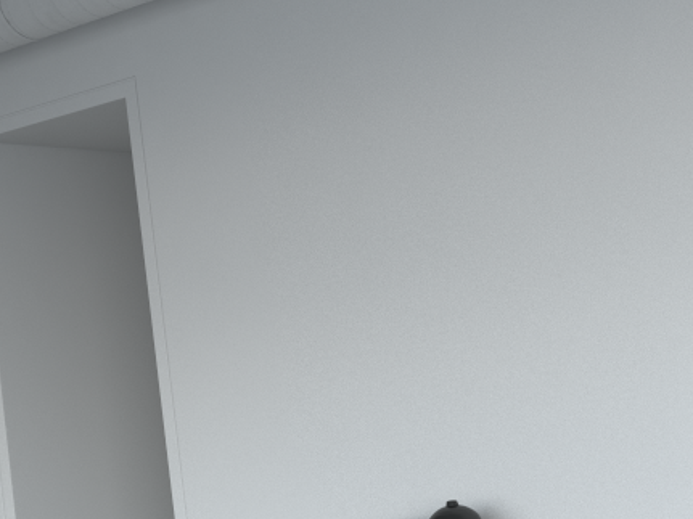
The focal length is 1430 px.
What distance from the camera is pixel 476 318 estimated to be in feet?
15.3

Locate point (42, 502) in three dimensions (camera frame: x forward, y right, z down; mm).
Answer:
(6191, -1334, 1066)

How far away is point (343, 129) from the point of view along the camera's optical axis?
4959 millimetres

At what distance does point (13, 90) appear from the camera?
5.97m

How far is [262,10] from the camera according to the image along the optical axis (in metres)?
5.15

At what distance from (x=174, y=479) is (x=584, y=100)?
2.21 m

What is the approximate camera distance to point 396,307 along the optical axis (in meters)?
4.85

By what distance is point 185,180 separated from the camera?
540cm

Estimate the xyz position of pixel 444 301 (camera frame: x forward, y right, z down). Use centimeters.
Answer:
(474, 32, 14)

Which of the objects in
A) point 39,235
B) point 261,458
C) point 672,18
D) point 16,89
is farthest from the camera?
point 39,235

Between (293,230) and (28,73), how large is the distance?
156cm

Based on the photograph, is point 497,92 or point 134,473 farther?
point 134,473

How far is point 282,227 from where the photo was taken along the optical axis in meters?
5.13

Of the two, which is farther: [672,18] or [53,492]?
[53,492]

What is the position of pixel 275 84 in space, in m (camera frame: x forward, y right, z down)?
(5.13, -0.26, -0.63)

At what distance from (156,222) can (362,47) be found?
1152mm

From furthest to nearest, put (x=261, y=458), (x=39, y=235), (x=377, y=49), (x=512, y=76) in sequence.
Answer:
(x=39, y=235) > (x=261, y=458) > (x=377, y=49) > (x=512, y=76)

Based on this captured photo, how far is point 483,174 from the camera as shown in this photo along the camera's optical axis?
4.64 meters

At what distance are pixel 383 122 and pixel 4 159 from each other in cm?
217

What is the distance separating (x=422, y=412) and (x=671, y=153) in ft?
3.97

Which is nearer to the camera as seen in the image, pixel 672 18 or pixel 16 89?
pixel 672 18

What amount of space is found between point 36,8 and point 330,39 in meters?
1.15

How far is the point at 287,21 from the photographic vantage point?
509 cm
